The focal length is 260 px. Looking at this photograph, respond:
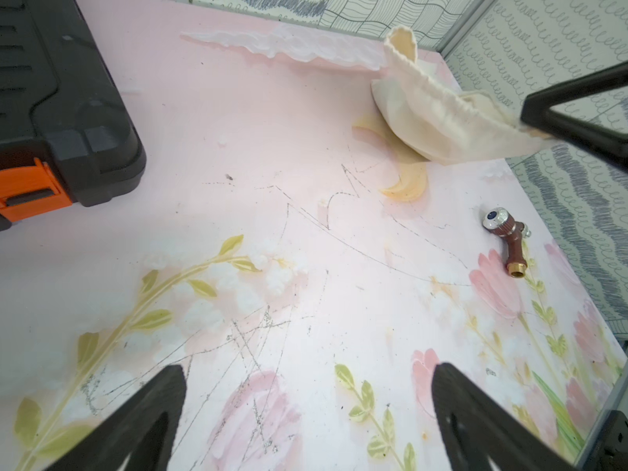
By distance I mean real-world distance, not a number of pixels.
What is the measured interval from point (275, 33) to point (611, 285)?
0.795 meters

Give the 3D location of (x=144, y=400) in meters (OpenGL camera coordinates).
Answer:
(-0.049, -0.044, -0.076)

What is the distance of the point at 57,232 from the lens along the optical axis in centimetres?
20.7

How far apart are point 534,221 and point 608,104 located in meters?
0.235

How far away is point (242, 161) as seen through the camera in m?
0.305

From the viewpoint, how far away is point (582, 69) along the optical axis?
1.708ft

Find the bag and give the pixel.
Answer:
(437, 110)

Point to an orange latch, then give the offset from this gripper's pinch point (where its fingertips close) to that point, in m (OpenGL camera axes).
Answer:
(19,192), offset (-0.188, 0.074, -0.068)

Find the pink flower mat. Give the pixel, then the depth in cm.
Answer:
(303, 265), 29.0 cm

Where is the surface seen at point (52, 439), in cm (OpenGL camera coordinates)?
(-16.9, -12.4, -16.9)

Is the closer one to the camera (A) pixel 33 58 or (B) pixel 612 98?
(A) pixel 33 58

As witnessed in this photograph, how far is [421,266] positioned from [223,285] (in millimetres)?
259

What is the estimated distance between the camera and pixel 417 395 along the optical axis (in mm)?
292

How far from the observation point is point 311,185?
0.334m

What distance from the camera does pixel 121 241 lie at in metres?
0.225

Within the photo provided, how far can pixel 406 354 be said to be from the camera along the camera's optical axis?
11.97 inches

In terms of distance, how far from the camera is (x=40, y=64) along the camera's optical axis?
0.563 feet

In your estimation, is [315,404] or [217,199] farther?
[217,199]

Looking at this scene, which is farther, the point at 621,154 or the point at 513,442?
the point at 621,154

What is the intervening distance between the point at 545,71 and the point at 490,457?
30.25 inches
